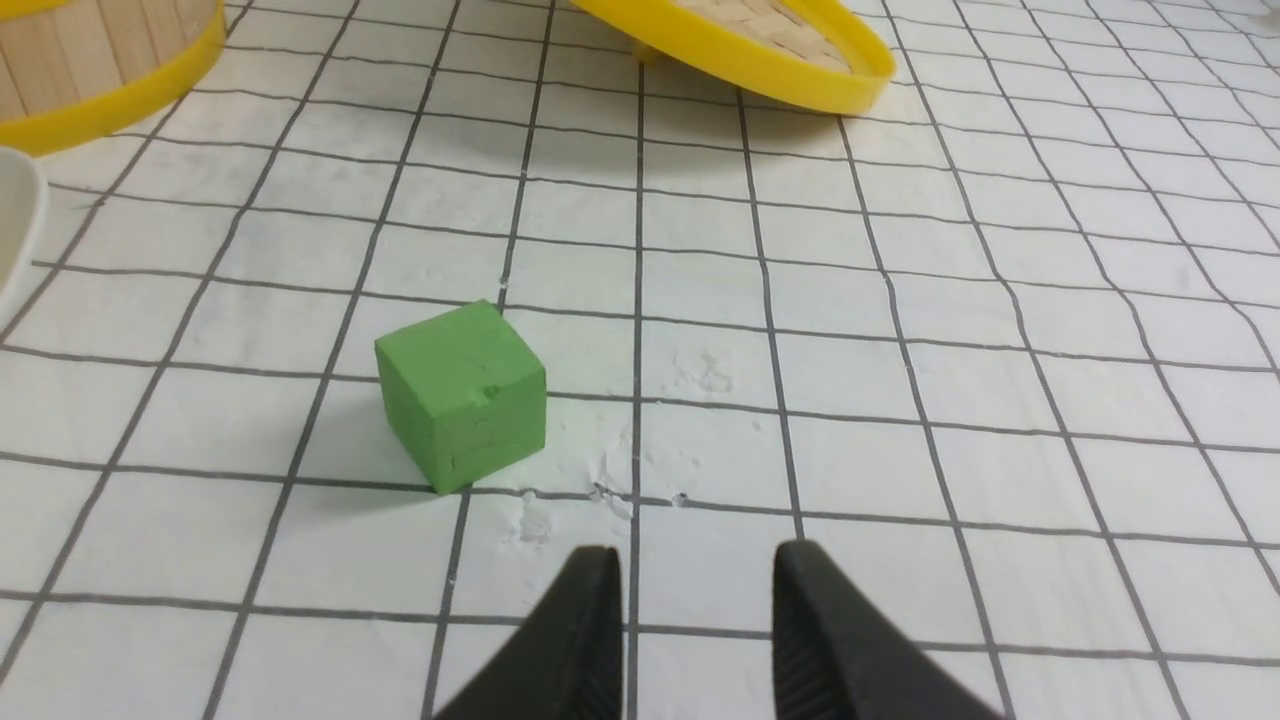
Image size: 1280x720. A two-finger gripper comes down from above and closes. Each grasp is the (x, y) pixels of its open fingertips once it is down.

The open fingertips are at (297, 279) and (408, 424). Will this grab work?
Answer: No

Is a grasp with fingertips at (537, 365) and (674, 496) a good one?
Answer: No

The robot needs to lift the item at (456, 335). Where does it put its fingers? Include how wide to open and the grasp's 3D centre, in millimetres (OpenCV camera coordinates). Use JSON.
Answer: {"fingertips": [[353, 449], [578, 429]], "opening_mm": 63, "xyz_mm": [-54, 18, 257]}

